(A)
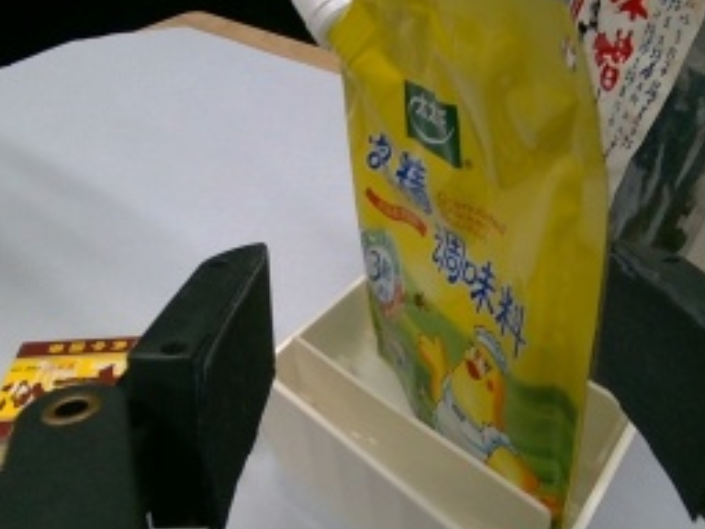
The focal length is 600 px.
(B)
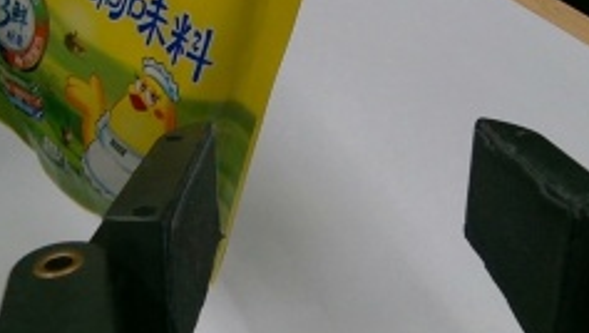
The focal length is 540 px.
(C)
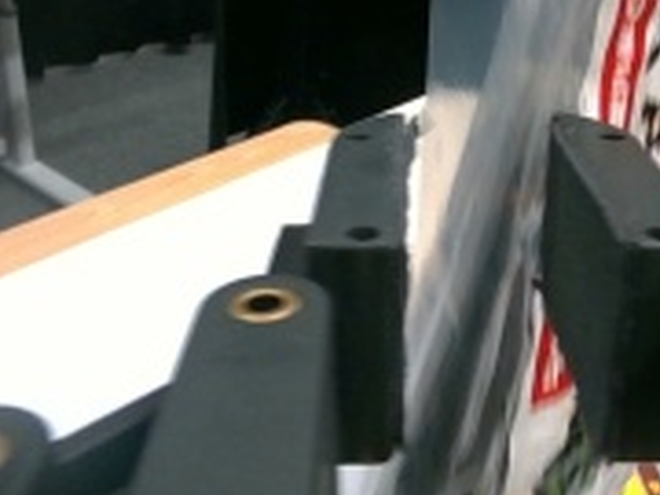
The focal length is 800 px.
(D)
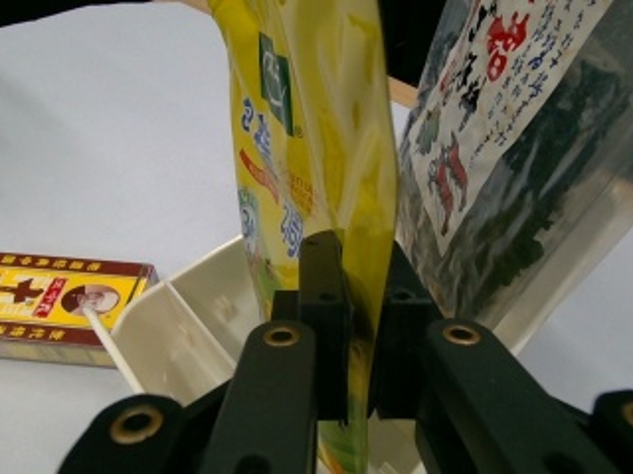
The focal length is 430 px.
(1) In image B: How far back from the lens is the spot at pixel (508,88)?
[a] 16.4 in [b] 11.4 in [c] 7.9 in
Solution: [a] 16.4 in
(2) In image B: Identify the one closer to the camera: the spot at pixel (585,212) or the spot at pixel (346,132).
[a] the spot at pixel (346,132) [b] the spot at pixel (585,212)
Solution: [b] the spot at pixel (585,212)
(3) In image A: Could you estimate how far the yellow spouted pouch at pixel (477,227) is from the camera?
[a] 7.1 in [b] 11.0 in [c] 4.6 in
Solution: [a] 7.1 in
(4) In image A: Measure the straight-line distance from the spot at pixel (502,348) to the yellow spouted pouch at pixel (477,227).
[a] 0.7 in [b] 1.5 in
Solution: [b] 1.5 in
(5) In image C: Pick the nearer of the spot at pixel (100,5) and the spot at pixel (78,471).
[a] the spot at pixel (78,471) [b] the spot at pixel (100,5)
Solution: [a] the spot at pixel (78,471)
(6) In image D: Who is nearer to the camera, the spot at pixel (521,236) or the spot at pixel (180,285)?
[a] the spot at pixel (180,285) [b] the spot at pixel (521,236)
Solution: [b] the spot at pixel (521,236)
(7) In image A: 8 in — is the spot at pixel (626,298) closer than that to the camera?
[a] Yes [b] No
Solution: [a] Yes
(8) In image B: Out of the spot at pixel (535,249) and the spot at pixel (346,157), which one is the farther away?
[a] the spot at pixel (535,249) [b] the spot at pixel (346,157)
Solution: [b] the spot at pixel (346,157)
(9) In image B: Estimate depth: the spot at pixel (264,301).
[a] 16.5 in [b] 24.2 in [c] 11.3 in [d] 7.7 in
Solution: [c] 11.3 in
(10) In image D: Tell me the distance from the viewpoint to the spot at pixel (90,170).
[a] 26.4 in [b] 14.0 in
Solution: [b] 14.0 in
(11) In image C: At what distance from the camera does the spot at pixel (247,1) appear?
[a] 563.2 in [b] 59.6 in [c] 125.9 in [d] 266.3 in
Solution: [b] 59.6 in
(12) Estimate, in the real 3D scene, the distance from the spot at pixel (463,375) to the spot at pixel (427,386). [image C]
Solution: 0.2 in
